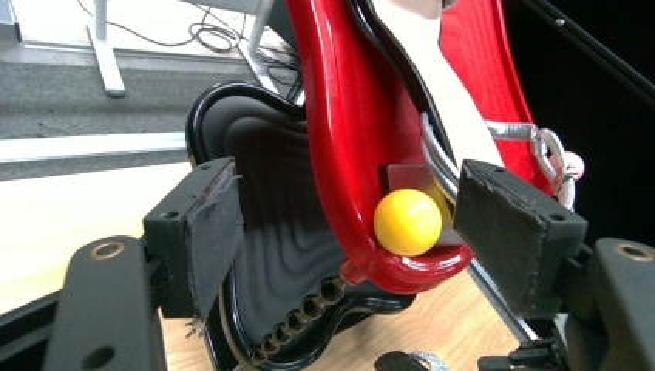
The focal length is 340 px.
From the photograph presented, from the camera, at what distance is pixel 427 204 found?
155 millimetres

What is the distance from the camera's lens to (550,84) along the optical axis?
1.060m

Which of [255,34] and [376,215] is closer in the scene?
[376,215]

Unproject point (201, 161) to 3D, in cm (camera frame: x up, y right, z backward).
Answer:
(2.3, -12.0, -32.0)

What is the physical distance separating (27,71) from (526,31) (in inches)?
69.59

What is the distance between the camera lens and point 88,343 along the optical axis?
48 mm

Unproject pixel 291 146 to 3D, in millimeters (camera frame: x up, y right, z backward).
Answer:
(46, -42, -390)

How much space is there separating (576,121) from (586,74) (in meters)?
0.137

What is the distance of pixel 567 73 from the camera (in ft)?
3.362

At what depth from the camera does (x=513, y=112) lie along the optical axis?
34.0cm

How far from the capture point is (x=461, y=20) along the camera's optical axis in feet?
0.964

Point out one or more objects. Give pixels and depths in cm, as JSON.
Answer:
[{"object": "yellow ball", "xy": [405, 221], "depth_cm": 15.2}]

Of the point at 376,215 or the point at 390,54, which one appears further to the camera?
the point at 390,54

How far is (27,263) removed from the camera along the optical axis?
1.191 feet

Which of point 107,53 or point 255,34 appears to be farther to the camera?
point 255,34

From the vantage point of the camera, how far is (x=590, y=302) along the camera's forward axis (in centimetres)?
6.6

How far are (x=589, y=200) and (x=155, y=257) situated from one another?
4.263 ft

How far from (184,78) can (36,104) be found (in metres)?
0.604
